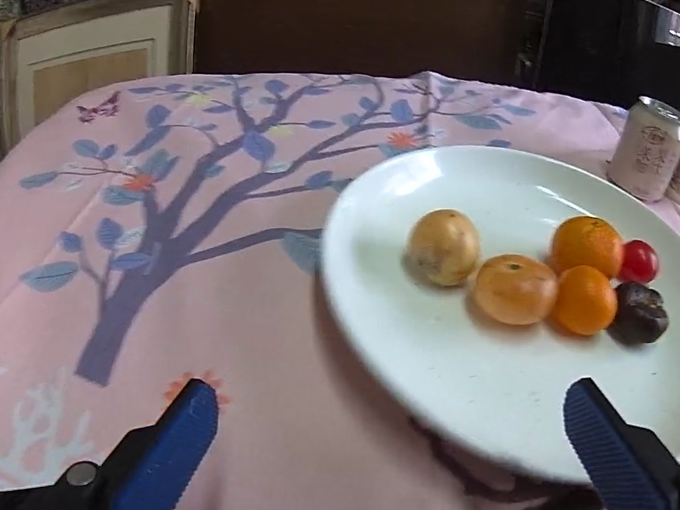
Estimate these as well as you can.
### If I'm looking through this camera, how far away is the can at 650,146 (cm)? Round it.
33 cm

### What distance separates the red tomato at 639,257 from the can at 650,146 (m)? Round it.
0.15 m

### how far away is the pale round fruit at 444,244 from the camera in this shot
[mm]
223 mm

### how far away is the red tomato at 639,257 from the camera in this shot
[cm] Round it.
25 cm

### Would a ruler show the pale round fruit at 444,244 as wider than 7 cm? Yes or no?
no

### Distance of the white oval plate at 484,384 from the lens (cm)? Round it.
19 cm

